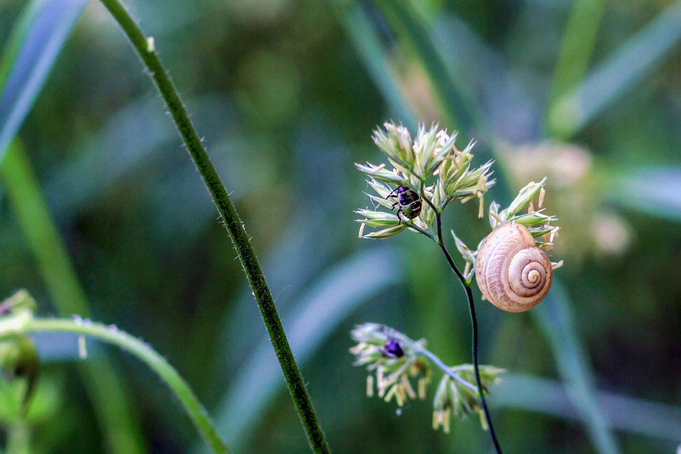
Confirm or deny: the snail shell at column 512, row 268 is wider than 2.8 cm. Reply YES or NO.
NO
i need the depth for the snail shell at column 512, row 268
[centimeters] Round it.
It's 15 cm away.
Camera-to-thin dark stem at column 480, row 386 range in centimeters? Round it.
Around 15 cm.
